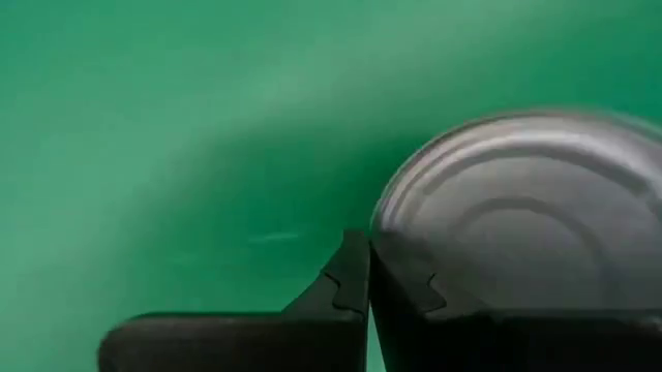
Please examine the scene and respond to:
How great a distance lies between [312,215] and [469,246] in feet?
0.18

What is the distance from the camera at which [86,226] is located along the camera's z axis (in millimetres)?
92

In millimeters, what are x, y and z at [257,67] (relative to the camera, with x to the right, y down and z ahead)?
(-22, -35, 96)

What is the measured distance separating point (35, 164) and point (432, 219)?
11.6cm

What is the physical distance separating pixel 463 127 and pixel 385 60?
0.03 metres

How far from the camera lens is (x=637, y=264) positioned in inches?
4.16

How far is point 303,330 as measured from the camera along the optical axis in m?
0.04

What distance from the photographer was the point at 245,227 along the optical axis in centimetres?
10.2

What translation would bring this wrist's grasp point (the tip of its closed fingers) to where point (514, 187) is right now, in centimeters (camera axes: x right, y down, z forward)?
(5.0, -2.0, 0.1)

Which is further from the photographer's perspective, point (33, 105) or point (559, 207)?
point (559, 207)

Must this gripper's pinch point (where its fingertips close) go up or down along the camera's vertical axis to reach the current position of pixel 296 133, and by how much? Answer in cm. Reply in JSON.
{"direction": "up", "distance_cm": 3.6}

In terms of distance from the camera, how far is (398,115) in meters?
0.11

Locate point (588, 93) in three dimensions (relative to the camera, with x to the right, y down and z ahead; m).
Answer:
(0.092, -0.035, 0.120)

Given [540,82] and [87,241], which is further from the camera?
[540,82]

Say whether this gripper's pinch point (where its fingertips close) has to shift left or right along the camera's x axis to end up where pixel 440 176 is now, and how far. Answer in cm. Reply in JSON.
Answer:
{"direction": "right", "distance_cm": 2.5}

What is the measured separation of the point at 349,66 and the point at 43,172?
3.51 inches

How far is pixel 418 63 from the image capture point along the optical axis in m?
0.10

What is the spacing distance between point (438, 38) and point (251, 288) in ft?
0.32

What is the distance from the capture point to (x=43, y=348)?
3.73 inches

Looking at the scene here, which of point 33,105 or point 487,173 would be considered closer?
point 33,105

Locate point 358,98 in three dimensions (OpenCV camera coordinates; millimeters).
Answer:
(8, -28, 103)

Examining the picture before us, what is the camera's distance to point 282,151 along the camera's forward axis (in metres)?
0.10

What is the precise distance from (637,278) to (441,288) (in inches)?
3.39

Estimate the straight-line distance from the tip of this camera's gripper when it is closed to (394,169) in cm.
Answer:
2.7

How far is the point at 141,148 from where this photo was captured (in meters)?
0.09
